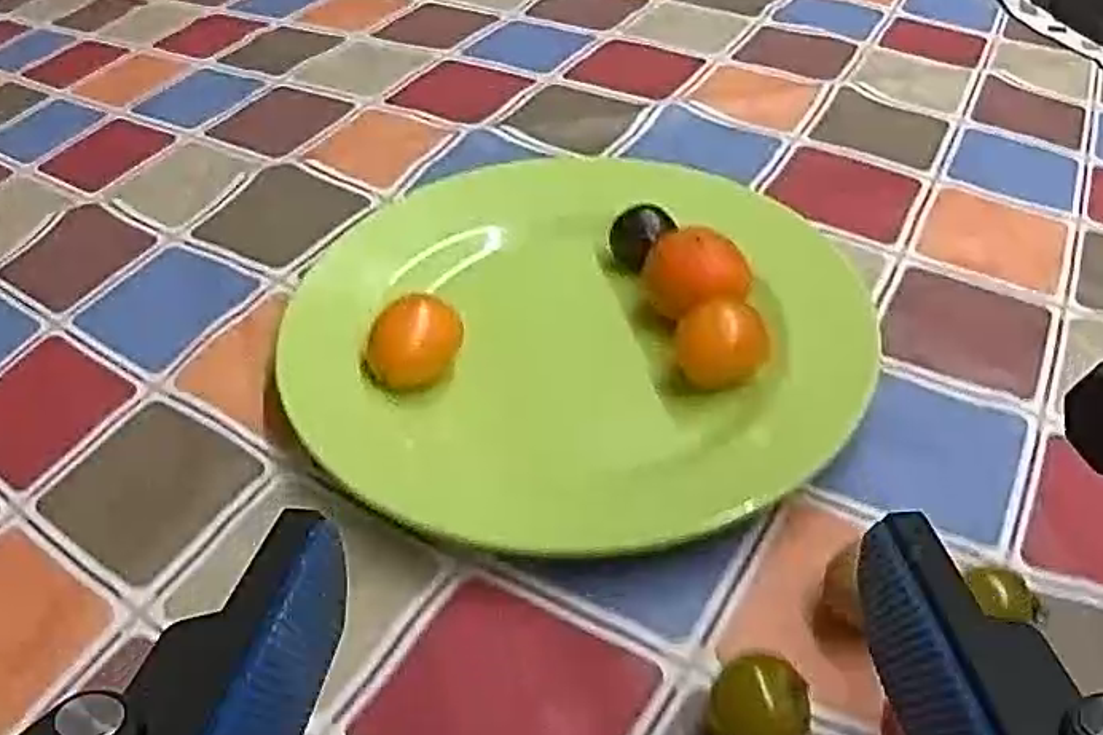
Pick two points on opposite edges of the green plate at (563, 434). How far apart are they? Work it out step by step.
Actual size ≈ 21.5 cm
Edge pixels: (276, 357), (879, 357)
Size in pixels = 879 − 276 = 603 px
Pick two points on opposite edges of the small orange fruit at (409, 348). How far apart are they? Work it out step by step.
Actual size ≈ 3.6 cm
Edge pixels: (390, 388), (435, 296)
Size in pixels = √((435 − 390)² + (388 − 296)²) = 102 px
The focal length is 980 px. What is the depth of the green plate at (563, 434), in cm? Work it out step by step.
Depth = focal length × actual size / size in pixels = 980 × 21.5 / 603 = 34.9 cm
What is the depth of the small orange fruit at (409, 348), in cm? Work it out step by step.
Depth = focal length × actual size / size in pixels = 980 × 3.6 / 102 = 34.6 cm
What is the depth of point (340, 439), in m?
0.309
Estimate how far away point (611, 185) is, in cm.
43.5
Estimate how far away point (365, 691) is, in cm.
25.3
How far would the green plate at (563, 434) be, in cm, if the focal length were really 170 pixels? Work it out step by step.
Depth = focal length × actual size / size in pixels = 170 × 21.5 / 603 = 6.1 cm
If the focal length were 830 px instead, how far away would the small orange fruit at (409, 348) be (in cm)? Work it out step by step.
Depth = focal length × actual size / size in pixels = 830 × 3.6 / 102 = 29.3 cm
